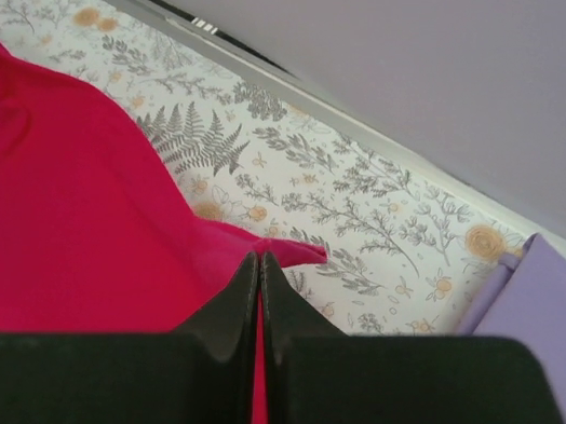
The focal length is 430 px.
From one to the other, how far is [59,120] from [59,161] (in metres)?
0.055

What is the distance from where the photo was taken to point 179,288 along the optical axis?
38.7 cm

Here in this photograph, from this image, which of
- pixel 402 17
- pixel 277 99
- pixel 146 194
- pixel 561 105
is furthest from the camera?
pixel 277 99

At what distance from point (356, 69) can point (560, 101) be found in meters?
0.203

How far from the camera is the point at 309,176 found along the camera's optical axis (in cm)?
47.6

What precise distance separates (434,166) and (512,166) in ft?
0.263

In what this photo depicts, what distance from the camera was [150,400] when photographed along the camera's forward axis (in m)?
0.031

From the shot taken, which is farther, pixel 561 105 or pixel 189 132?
pixel 189 132

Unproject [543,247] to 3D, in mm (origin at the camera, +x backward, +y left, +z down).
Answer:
(-366, -220, 30)

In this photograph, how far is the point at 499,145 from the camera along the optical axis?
0.429m

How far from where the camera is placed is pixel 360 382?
3.2 cm

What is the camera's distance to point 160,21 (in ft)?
1.968

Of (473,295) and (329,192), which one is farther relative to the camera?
(329,192)

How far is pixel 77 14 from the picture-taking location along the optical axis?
1.992ft

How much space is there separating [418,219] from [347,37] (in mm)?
208

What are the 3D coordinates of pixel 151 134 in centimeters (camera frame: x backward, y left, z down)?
(-50.6, 15.9, -9.4)

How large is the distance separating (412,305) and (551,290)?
0.115 m

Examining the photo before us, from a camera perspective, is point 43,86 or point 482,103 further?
point 43,86

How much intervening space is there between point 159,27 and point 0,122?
251 mm

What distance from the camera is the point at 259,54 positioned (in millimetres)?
575

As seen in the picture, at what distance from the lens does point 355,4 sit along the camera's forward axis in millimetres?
414

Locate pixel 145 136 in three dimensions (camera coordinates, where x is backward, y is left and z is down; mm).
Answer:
(-461, 152, -83)

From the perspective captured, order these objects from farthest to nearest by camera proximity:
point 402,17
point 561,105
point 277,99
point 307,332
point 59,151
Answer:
point 277,99, point 59,151, point 402,17, point 561,105, point 307,332
